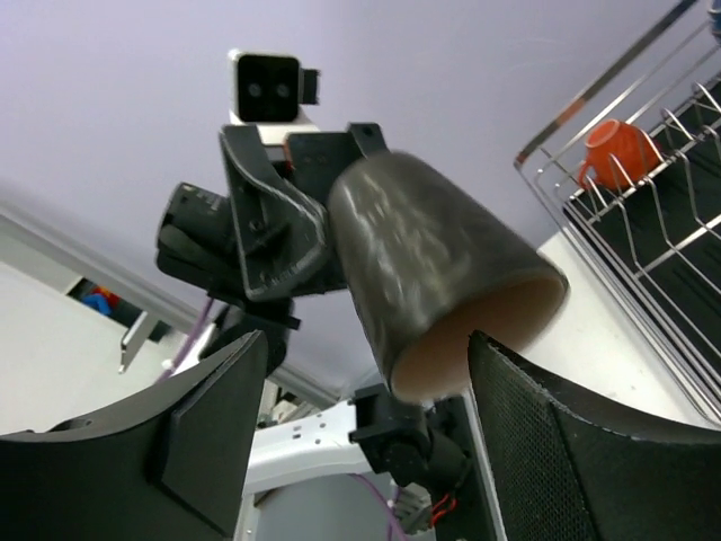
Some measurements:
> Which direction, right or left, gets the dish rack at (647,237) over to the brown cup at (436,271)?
Left.
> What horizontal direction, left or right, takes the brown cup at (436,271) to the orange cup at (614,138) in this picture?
Right.
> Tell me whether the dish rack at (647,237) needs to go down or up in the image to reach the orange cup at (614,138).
Up.
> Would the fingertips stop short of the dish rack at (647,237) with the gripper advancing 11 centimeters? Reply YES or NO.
YES.
